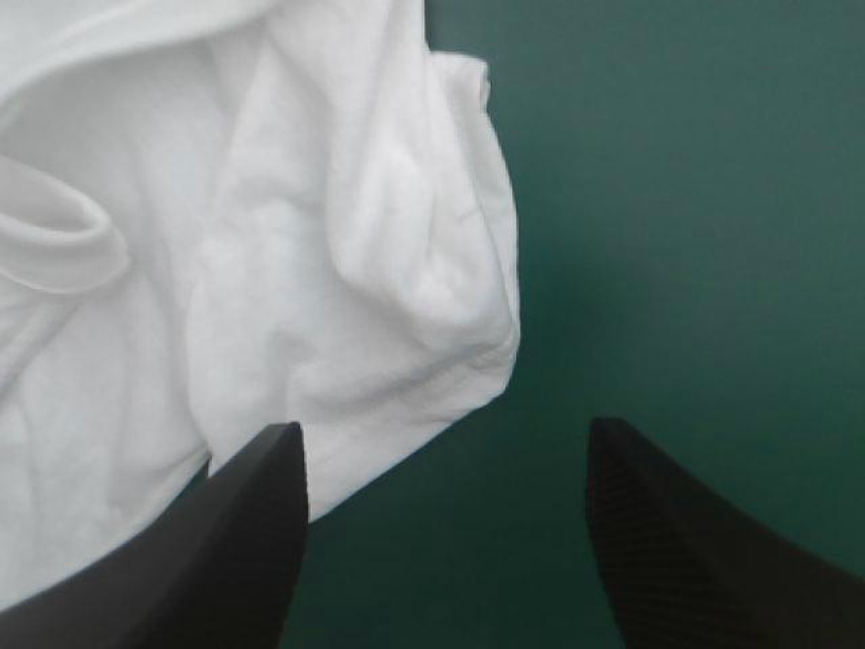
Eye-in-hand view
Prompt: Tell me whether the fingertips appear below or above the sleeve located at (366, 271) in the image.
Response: below

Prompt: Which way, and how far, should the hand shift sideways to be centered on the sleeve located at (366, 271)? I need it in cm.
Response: left: 1.8 cm

